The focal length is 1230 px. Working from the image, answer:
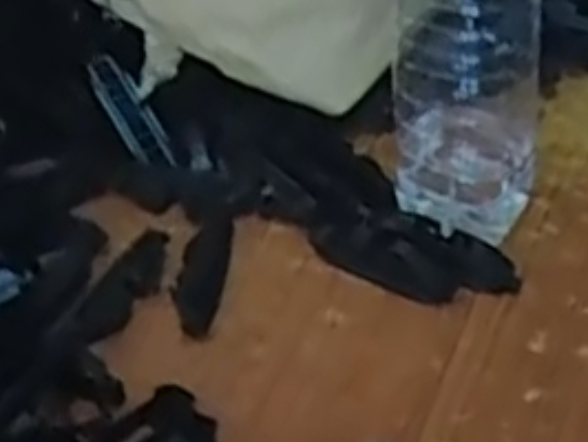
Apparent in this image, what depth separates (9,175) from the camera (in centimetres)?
62.1

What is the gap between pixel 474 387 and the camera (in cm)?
53.7

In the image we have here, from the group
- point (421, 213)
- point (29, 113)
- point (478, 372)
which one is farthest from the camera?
point (29, 113)

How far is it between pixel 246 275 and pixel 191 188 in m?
0.067

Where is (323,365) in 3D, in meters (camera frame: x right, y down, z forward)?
(0.013, 0.064, 0.551)

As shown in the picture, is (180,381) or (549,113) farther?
(549,113)

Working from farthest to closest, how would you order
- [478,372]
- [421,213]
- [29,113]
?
[29,113], [421,213], [478,372]

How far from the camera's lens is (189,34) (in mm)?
670

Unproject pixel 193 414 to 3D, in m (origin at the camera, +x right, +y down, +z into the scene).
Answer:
(-0.042, 0.081, 0.526)

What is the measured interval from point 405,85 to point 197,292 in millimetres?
138

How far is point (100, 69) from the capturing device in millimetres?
682

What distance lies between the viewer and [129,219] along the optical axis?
2.127 ft

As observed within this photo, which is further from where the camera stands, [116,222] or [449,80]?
[116,222]

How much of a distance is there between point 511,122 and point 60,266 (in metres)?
0.233

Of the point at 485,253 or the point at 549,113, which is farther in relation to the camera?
the point at 549,113

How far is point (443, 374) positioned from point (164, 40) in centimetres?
25.1

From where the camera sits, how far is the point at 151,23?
0.673 meters

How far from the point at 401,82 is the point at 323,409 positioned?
155mm

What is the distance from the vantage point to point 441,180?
59.3 centimetres

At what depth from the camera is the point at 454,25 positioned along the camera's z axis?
53.4 cm

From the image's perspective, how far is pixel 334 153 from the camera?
660 mm

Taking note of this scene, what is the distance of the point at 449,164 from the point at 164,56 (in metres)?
0.175

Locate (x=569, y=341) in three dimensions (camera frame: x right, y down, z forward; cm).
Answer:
(12.5, 5.5, 55.2)
